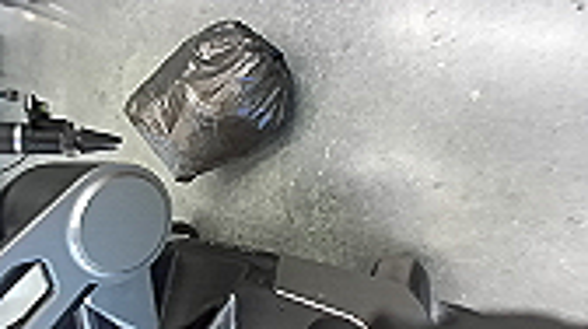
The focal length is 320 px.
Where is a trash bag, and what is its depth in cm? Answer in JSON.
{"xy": [208, 110], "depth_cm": 58.8}
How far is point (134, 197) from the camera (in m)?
0.359
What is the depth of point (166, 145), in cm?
65.1
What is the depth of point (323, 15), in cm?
68.7
